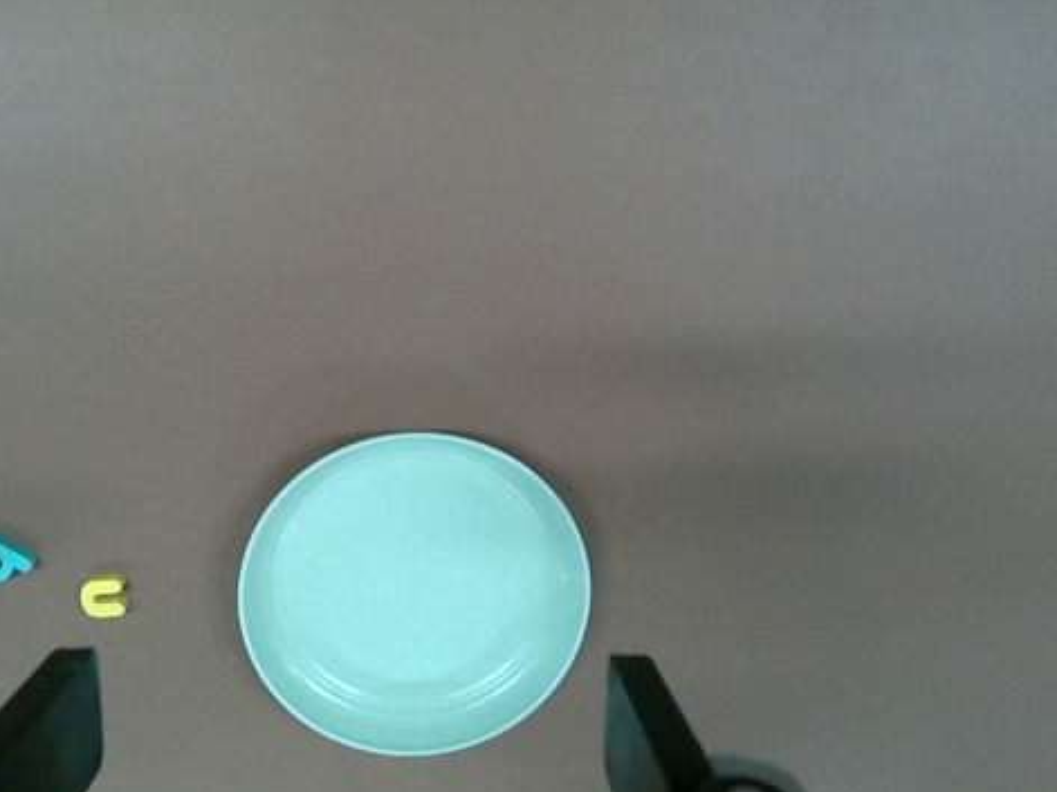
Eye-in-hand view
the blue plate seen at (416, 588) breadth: 19.7 centimeters
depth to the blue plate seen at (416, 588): 50.9 centimeters
